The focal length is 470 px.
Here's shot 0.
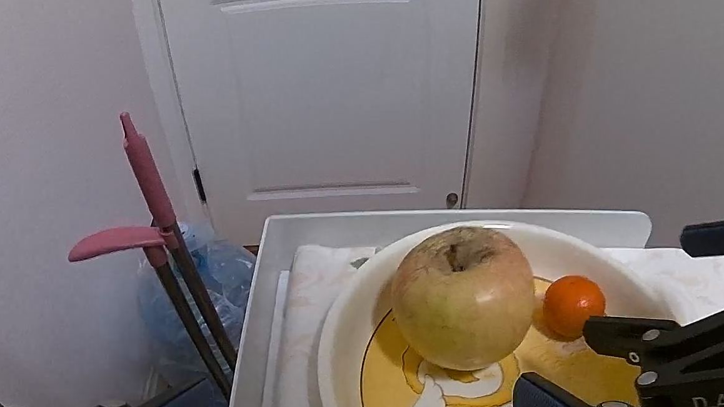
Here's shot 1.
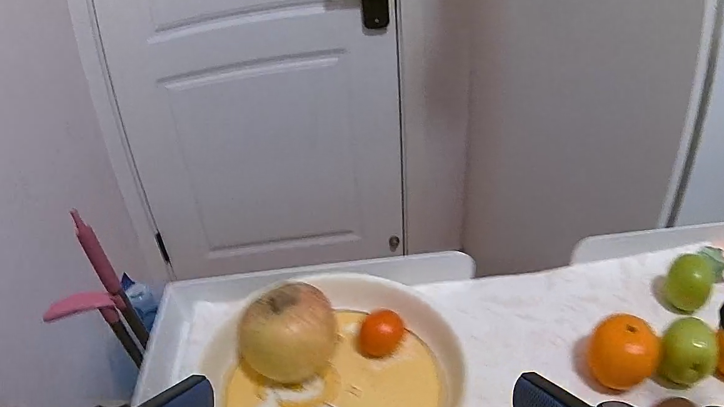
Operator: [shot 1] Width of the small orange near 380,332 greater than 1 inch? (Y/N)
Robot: Y
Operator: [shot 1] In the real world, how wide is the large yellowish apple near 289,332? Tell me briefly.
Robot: Close to 2.8 inches.
